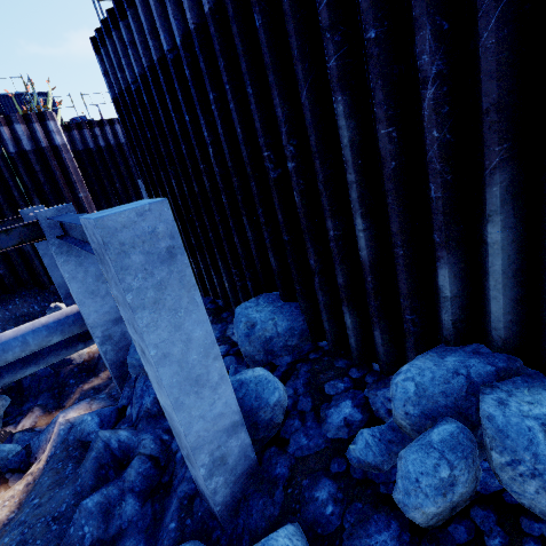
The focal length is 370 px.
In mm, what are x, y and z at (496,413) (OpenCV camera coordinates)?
(1730, 1090, 2661)

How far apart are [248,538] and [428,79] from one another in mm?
4764

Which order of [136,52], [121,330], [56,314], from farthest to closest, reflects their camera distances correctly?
1. [56,314]
2. [121,330]
3. [136,52]

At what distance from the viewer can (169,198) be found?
332 inches

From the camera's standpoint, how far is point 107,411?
7658 mm

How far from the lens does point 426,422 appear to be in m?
3.20

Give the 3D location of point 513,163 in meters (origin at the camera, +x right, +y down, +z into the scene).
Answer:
(1.85, -0.84, 2.63)

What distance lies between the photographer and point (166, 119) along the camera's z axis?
23.3 feet

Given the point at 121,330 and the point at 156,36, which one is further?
the point at 121,330

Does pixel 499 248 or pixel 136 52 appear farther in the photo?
pixel 136 52

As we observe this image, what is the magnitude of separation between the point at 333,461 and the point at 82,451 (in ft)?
16.8

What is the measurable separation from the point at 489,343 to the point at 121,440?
579cm

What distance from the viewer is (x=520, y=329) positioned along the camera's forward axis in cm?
309

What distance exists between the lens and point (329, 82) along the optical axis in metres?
3.85

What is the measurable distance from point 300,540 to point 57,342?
870 centimetres

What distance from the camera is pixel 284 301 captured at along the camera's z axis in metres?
6.12

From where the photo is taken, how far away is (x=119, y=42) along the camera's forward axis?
741 centimetres

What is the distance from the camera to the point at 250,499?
416 centimetres

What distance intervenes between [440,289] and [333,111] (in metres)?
2.21

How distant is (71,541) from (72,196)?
1406cm

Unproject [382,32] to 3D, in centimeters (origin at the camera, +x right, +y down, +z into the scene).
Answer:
(95, -206, 307)

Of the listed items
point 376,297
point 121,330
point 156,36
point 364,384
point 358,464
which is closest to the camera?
point 358,464
